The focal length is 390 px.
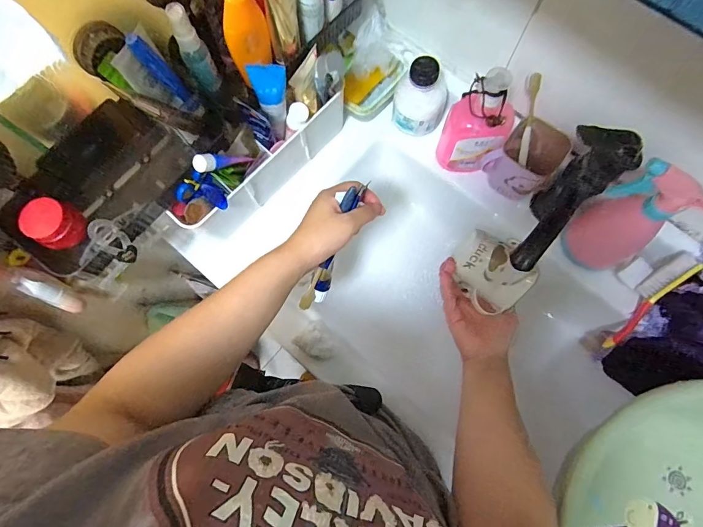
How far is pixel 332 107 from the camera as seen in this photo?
55.8 centimetres

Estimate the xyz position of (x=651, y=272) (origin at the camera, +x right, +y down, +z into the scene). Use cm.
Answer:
(42.1, 1.3, 55.5)

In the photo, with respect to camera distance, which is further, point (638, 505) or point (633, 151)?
point (638, 505)

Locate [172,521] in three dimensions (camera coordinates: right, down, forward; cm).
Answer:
(-8.5, 12.2, 18.6)

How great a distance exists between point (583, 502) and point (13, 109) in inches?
31.48

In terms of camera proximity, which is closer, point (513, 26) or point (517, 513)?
point (517, 513)

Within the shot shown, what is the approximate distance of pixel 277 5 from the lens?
42.9 cm

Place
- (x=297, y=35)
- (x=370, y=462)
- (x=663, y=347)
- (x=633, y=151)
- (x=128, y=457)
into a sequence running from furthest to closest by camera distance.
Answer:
1. (x=663, y=347)
2. (x=297, y=35)
3. (x=633, y=151)
4. (x=370, y=462)
5. (x=128, y=457)

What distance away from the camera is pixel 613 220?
52.0 centimetres

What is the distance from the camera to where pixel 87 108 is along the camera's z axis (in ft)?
1.502

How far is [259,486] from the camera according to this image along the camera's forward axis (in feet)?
0.752

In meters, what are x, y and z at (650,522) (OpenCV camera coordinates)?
(0.373, 0.323, 0.492)

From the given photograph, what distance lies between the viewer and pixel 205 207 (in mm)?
502

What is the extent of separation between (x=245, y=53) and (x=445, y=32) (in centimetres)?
30.8

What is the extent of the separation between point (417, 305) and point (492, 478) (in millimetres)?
358

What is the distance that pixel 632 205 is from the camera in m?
0.502

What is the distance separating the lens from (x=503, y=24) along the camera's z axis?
52.0cm

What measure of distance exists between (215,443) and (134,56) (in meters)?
0.384

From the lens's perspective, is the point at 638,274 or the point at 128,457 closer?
the point at 128,457

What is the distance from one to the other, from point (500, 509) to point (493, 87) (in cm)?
44.7

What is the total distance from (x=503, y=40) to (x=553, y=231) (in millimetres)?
272

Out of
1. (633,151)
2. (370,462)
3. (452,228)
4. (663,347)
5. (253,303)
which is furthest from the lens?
(452,228)

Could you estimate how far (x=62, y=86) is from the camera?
0.427 meters
